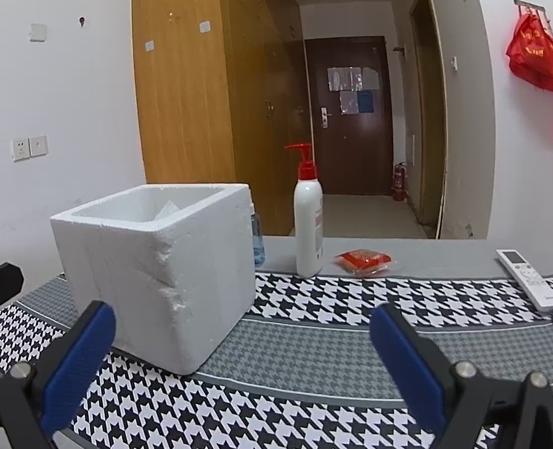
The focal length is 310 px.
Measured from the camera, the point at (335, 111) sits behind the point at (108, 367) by 3.4 m.
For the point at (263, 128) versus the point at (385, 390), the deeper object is the point at (263, 128).
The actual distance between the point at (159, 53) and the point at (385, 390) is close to 1.8 m.
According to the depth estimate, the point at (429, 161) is 2.5 m from the camera.
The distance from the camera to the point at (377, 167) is 3.8 m.
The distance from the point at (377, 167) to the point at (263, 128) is 2.2 m.
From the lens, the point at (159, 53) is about 1.4 m away.
